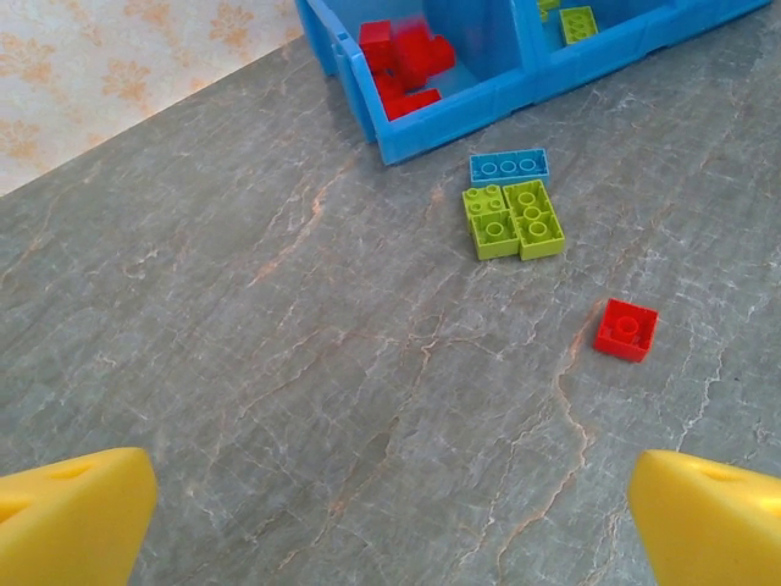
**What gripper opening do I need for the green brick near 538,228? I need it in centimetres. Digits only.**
3.1

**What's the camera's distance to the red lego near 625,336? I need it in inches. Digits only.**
12.4

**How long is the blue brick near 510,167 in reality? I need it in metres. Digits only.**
0.065

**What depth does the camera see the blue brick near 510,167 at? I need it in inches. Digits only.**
16.2

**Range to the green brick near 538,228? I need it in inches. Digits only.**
14.8

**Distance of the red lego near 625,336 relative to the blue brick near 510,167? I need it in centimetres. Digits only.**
17.5

